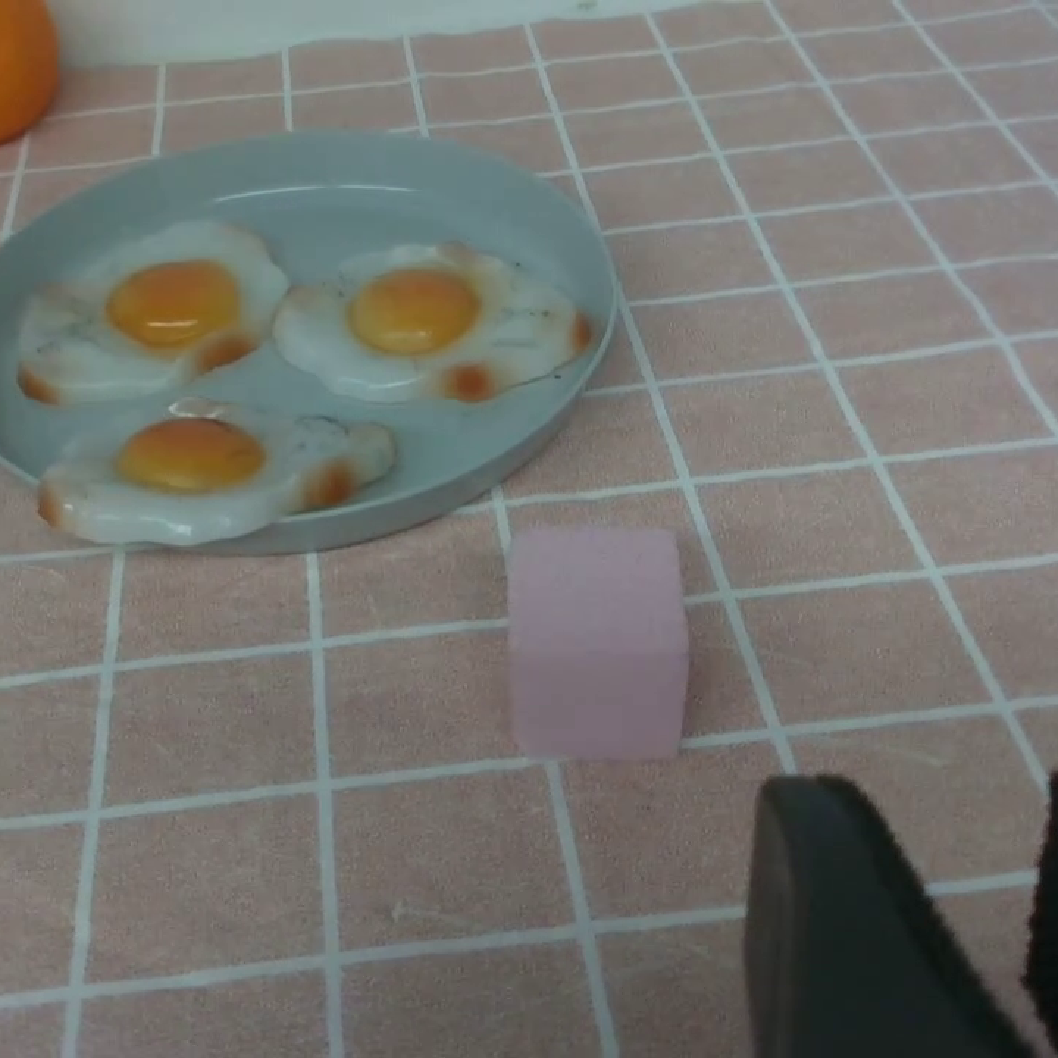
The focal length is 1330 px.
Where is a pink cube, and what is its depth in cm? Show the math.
Location: (597, 641)
Endpoints: (597, 526), (601, 758)
Size in the image = √((601 − 597)² + (758 − 526)²) = 232 px
Real size ≈ 4.7 cm
Distance = focal length × real size ÷ size in the image = 1330 × 4.7 ÷ 232 = 26.9 cm
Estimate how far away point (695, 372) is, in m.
0.36
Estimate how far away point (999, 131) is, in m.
0.44
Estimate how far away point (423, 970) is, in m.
0.24
